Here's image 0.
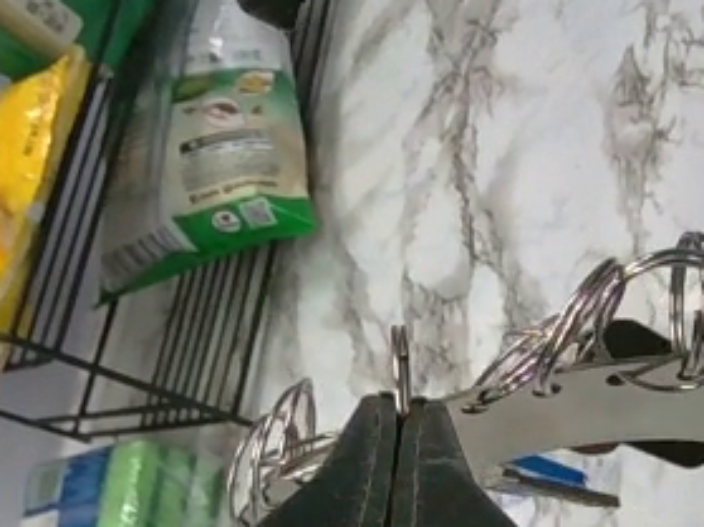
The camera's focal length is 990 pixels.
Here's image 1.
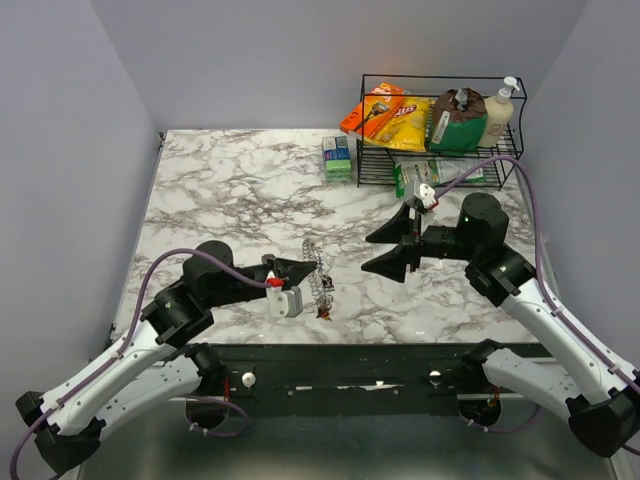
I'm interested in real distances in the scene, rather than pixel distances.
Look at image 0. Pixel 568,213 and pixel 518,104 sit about nine centimetres from each other.
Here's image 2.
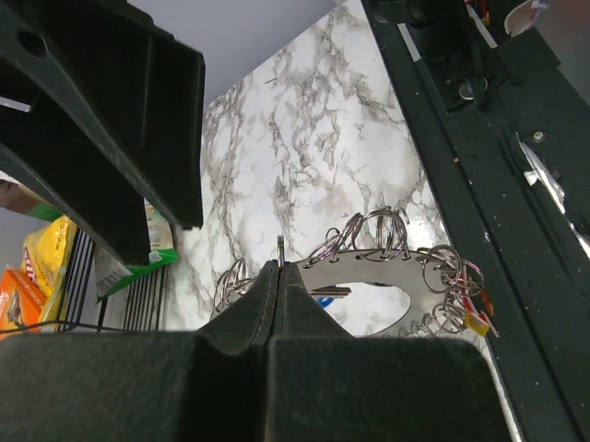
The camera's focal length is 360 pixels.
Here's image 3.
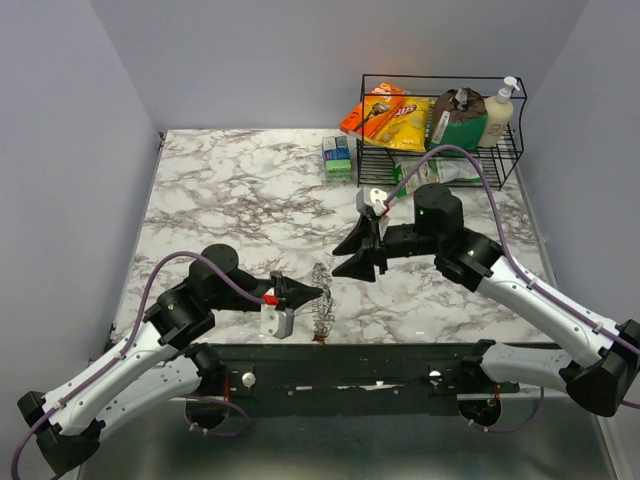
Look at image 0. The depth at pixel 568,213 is fifty-two centimetres.
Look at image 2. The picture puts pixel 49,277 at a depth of fifty-three centimetres.
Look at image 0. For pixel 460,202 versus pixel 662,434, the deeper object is pixel 460,202.
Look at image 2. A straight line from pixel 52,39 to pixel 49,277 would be fifty-two centimetres long.
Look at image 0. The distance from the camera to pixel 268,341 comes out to sixty-six centimetres.
